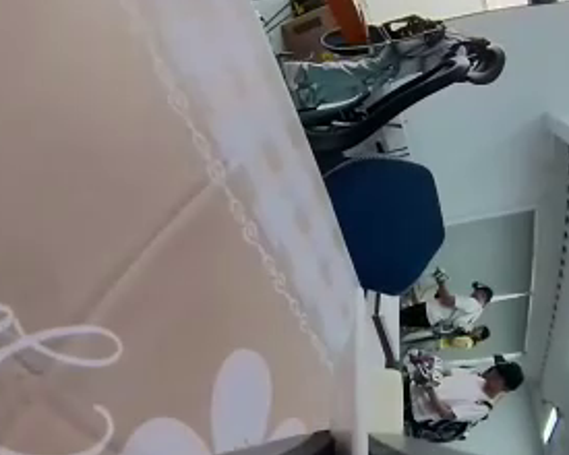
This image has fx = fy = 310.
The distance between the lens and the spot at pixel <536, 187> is 3020 mm.
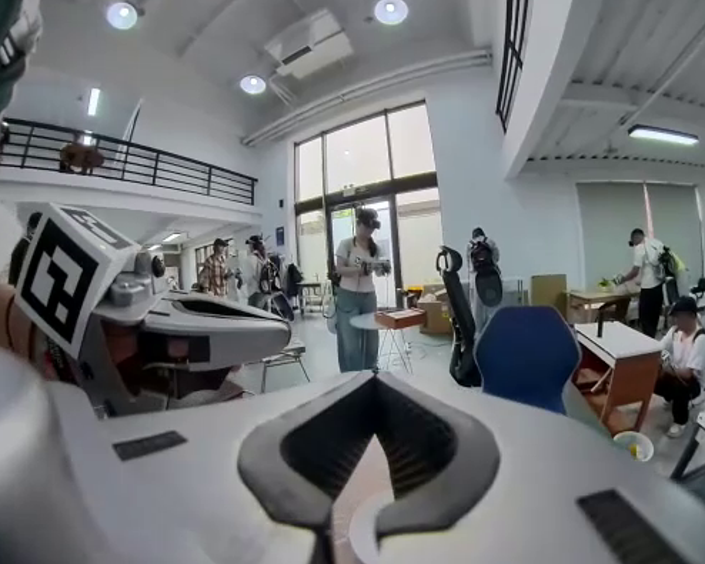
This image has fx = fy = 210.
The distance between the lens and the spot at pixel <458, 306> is 1031 mm.
